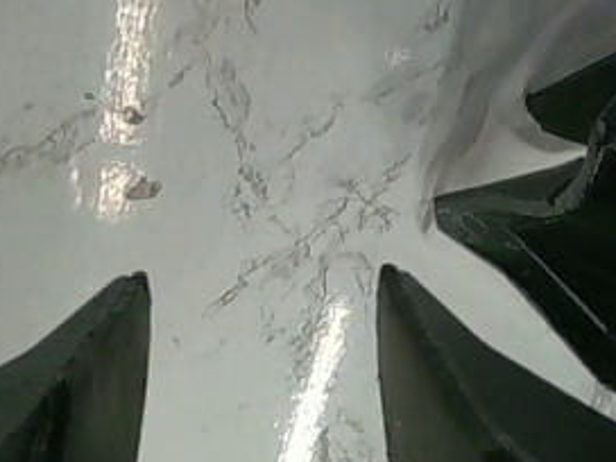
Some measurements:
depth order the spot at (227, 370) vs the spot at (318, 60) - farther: spot at (227, 370)
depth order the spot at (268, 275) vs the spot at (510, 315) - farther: spot at (510, 315)
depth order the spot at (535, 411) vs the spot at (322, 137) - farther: spot at (322, 137)
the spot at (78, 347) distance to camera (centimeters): 10.6
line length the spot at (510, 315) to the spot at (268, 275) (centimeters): 11.8
